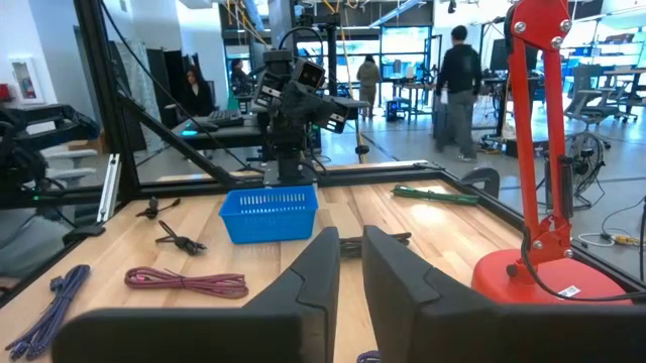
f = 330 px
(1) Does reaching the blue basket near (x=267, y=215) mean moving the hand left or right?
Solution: Left
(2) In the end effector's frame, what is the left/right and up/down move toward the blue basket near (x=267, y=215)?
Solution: Left: 0.092 metres, down: 0.165 metres
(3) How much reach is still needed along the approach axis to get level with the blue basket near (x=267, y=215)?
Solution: Roughly 0.353 metres
